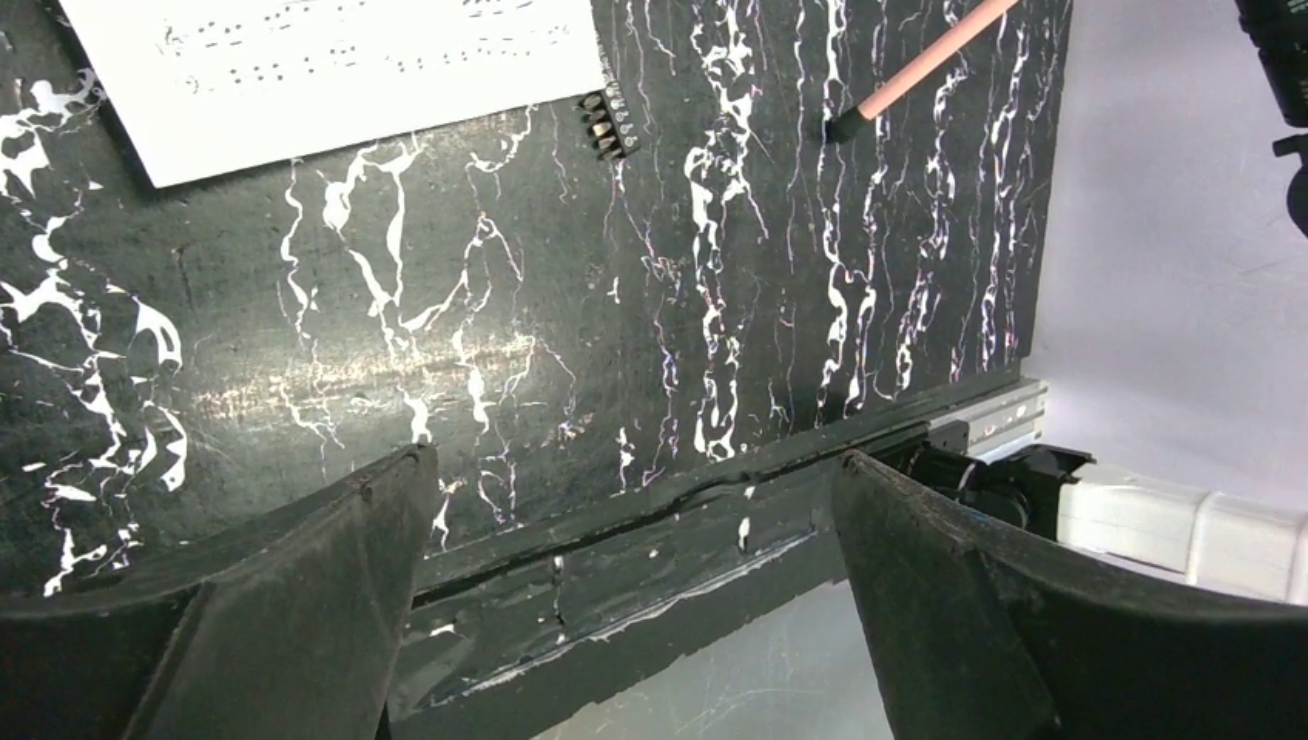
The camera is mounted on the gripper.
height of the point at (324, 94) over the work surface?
3.8 centimetres.
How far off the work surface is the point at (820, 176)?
0.0 centimetres.
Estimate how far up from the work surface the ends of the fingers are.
21.5 centimetres.
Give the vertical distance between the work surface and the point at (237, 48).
4.0 centimetres.
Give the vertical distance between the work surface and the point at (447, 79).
3.2 centimetres.
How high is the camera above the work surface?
32.8 centimetres.
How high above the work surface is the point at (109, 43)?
4.5 centimetres.
